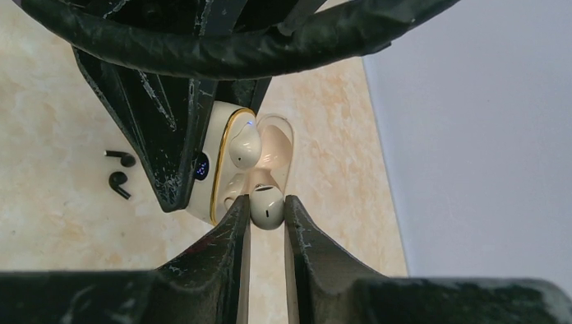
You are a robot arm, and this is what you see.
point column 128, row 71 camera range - 0.14 metres
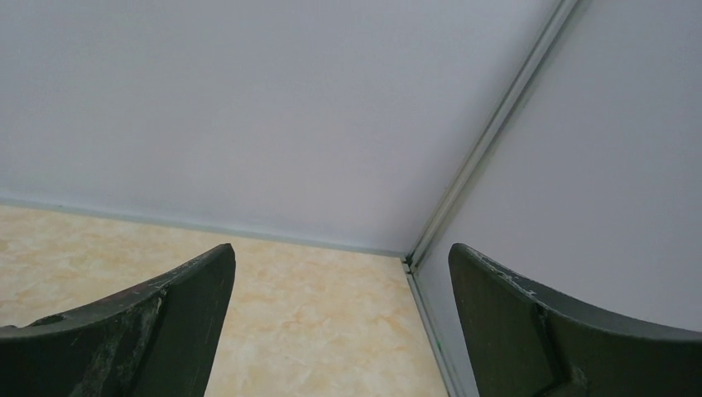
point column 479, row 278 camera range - 0.11 metres
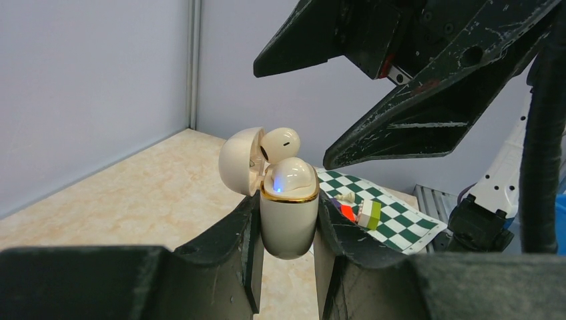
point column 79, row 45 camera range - 0.54 metres
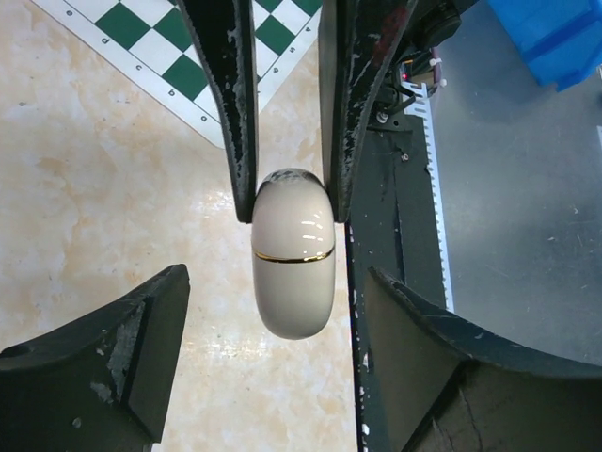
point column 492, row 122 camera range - 0.56 metres
